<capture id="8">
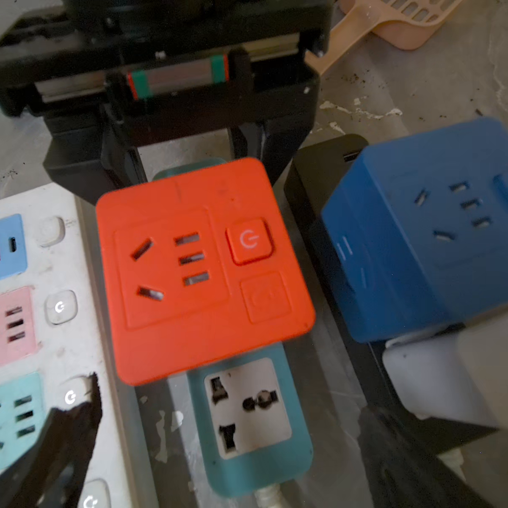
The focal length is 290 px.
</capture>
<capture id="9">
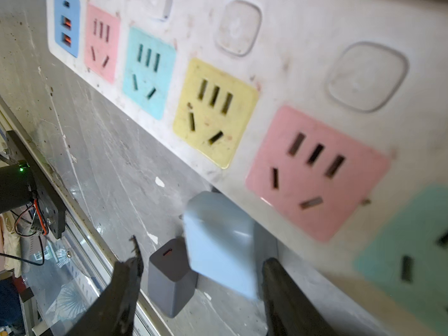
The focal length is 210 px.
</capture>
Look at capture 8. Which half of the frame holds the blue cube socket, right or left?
right

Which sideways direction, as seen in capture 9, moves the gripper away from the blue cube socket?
right

